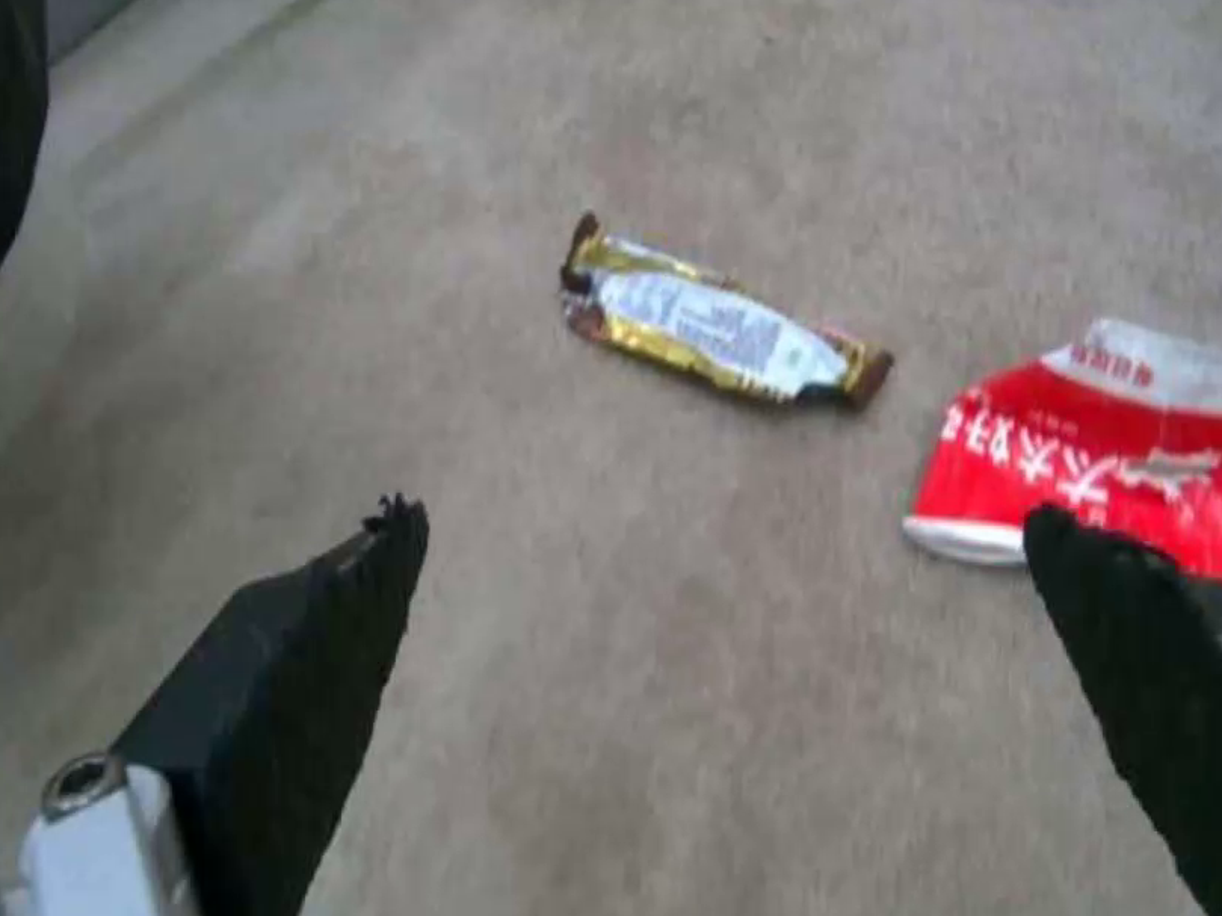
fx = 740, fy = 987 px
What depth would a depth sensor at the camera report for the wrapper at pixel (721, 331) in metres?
Close to 0.400 meters.

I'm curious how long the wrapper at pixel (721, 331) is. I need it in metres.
It measures roughly 0.195 meters.

